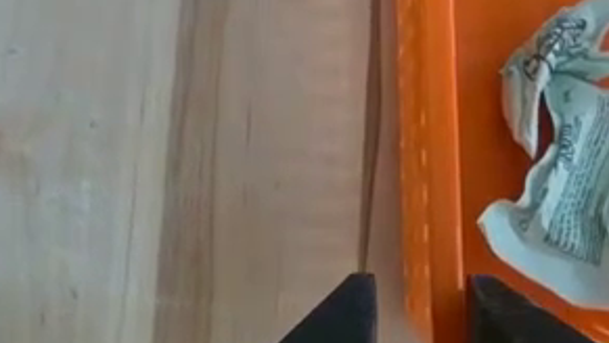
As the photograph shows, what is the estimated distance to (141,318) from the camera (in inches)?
5.63

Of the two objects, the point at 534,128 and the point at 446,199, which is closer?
the point at 446,199

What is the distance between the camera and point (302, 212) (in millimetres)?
152

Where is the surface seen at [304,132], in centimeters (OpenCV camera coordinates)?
(0.0, -0.9, 15.4)

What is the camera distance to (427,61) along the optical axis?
0.108m

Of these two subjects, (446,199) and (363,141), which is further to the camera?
(363,141)

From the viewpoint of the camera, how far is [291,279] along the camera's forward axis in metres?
0.149

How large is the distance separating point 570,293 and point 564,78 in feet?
0.164

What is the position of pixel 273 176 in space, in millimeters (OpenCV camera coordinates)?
(-7, 1, 152)

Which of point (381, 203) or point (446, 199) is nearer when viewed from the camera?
point (446, 199)

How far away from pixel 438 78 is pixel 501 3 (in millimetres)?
68

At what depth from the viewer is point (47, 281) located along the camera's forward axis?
0.142 m

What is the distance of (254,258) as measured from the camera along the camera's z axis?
0.148 metres

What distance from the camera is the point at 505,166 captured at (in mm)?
158

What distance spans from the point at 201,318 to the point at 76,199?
0.036m

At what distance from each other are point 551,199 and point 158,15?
0.309 feet

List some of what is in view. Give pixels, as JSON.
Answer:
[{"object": "red tray", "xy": [427, 136]}]

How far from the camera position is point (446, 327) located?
102mm
